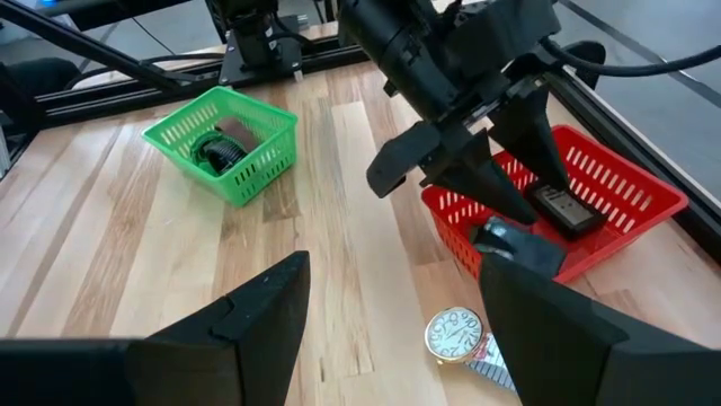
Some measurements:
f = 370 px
distance the red basket near (614, 186) to the dark block near (513, 245) - 4.0 in
range the spot at pixel (239, 113) to the spot at pixel (372, 378) - 13.8 in
the dark block near (513, 245) depth value - 11.0 in
the red basket near (614, 186) distance to camera - 11.6 in
camera depth of the spot at pixel (239, 113) - 18.1 in
the spot at pixel (524, 71) z distance from camera - 10.6 in
closest to lens, the spot at pixel (273, 68) or the spot at pixel (18, 224) - the spot at pixel (18, 224)
